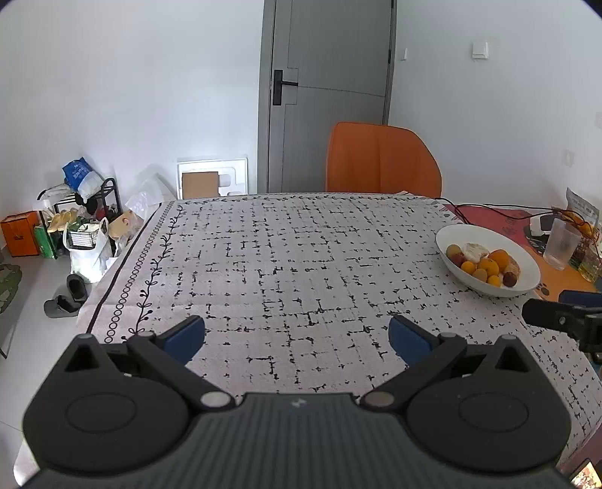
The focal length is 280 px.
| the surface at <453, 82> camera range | 104.7 centimeters |
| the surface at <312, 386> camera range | 23.6 centimeters |
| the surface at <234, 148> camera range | 167.6 centimeters |
